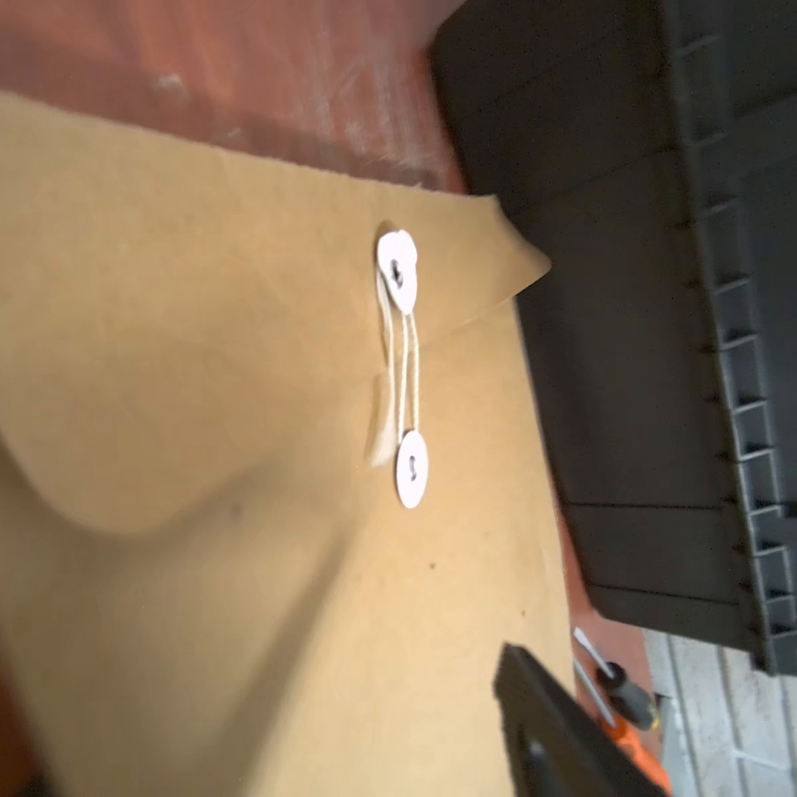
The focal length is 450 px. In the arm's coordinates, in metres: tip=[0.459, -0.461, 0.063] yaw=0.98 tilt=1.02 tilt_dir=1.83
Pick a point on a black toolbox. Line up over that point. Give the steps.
Black toolbox: pixel (749, 344)
Going straight down, the gripper lands at: (253, 639)
Offset right in the image ≈ 0.187 m
Offset up in the image ≈ 0.099 m
Image right, in the arm's axes = (cos(yaw), sin(yaw)) = (cos(0.98), sin(0.98)) = (0.557, 0.830)
Image up, in the arm's axes = (-sin(yaw), cos(yaw)) = (-0.830, 0.557)
Move = offset right · image right + offset up · image up = 0.187 · (0.557, 0.830) + 0.099 · (-0.830, 0.557) = (0.022, 0.210) m
Target = tip + move = (0.459, -0.461) + (0.022, 0.210) = (0.481, -0.251) m
Distance to move = √(0.022² + 0.210²) = 0.211 m
Already lined up (within 0.02 m)? 0.211 ≥ 0.02, so no
